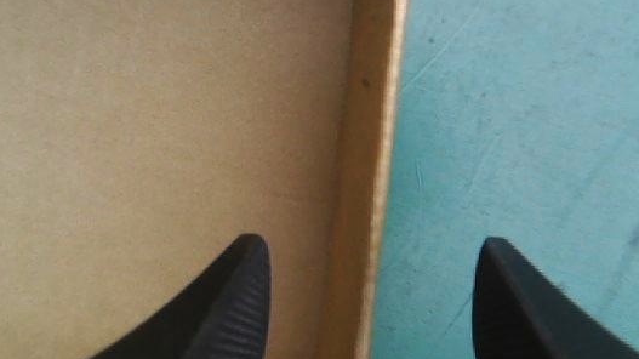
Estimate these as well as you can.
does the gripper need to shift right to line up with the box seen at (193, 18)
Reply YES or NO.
NO
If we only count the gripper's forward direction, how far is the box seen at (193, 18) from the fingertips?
0.137 m or so.
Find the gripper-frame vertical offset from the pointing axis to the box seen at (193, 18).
The gripper should go 0.026 m up.
